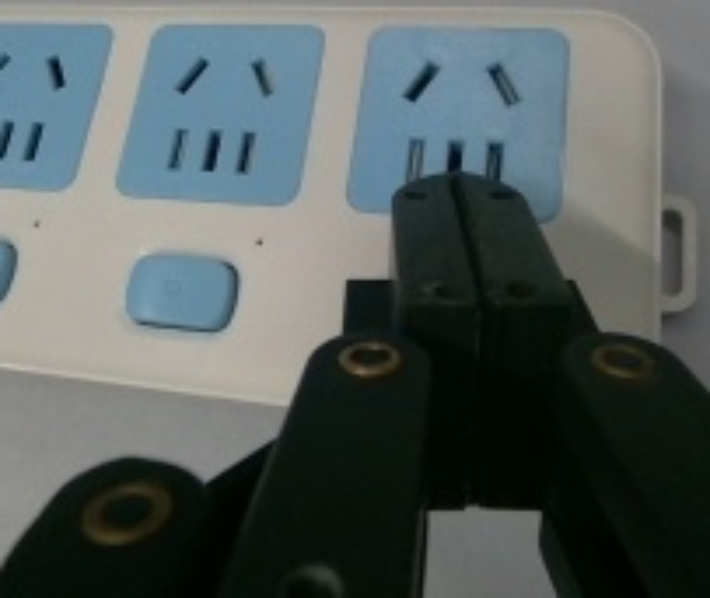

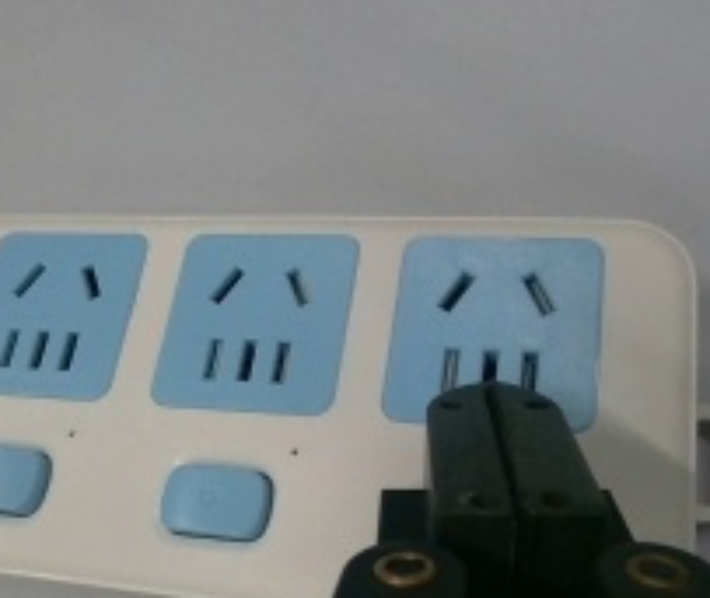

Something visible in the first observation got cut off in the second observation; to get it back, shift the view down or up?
down
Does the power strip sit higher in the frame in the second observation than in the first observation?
no
